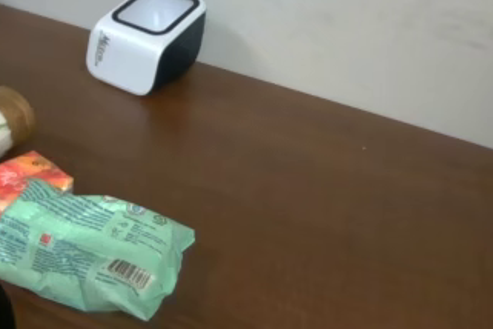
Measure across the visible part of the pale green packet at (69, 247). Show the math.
Real size ~ 6.4 cm
Edges: (51, 299), (87, 196)
Apparent size = sqrt((87 - 51)**2 + (299 - 196)**2) = 109 px
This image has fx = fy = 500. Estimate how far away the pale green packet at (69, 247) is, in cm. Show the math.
Depth = focal length * real size / apparent size = 500 * 6.4 / 109 = 29.4 cm
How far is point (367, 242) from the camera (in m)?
0.394
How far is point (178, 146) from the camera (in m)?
0.465
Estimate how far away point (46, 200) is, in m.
0.306
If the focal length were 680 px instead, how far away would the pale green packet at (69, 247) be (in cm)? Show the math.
Depth = focal length * real size / apparent size = 680 * 6.4 / 109 = 39.9 cm
